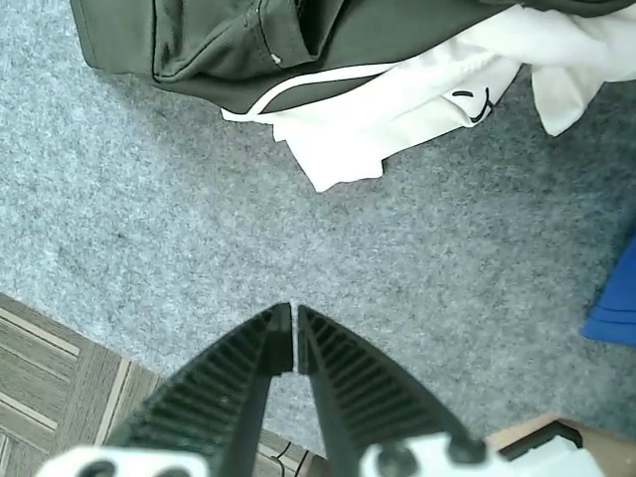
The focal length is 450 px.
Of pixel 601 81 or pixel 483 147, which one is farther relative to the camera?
pixel 483 147

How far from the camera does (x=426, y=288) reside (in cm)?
25.0

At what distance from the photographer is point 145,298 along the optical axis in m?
0.290

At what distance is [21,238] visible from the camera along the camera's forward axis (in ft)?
0.992

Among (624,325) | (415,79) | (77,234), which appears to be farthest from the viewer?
(77,234)

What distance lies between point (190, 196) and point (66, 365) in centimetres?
110.2

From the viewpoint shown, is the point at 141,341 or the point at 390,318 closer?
the point at 390,318

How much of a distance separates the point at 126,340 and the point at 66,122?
0.144 m

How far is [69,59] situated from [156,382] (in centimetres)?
97.8

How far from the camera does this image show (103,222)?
0.942 ft

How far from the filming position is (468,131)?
23.2cm

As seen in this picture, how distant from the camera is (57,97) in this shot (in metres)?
0.280

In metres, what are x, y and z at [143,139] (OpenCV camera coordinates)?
(-0.104, -0.061, 0.272)

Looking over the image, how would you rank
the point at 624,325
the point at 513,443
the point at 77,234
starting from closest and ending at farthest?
the point at 624,325
the point at 513,443
the point at 77,234

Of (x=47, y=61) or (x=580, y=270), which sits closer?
(x=580, y=270)

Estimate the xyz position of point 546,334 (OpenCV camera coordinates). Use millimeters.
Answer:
(122, 50, 239)

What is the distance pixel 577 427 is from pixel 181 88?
0.276 m

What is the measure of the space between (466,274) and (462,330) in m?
0.032

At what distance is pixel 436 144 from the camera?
23.6 centimetres

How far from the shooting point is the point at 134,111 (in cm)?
27.1

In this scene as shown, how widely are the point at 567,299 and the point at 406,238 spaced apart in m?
0.088

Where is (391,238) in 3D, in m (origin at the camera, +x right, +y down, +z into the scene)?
(0.042, 0.000, 0.250)

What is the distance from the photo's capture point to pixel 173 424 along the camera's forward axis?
0.270ft
